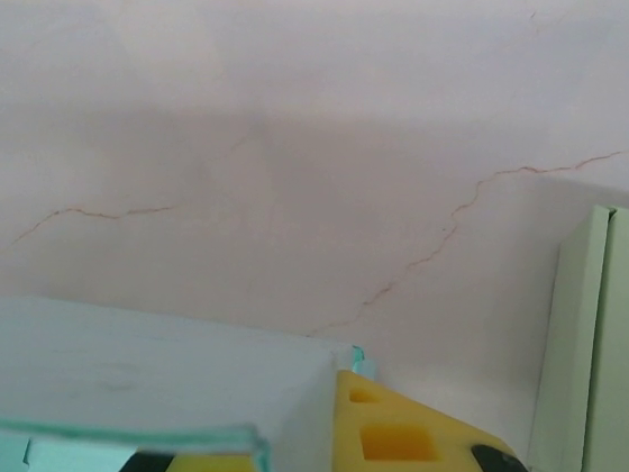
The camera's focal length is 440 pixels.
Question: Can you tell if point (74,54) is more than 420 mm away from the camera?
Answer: no

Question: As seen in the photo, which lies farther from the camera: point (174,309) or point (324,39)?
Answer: point (324,39)

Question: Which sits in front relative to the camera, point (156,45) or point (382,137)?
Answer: point (382,137)

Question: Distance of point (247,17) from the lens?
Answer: approximately 288 mm

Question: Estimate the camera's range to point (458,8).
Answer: approximately 268 mm

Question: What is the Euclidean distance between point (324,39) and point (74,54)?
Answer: approximately 168 mm

